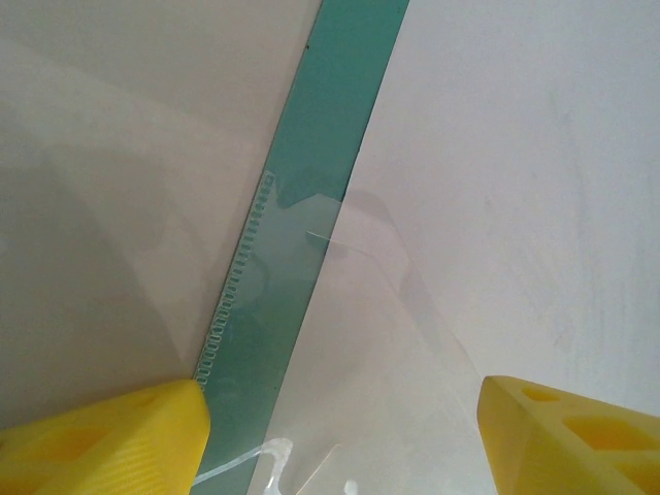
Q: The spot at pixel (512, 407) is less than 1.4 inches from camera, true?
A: no
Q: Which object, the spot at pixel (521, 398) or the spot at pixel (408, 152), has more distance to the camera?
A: spot at pixel (408, 152)
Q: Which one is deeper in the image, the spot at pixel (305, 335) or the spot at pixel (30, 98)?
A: spot at pixel (305, 335)
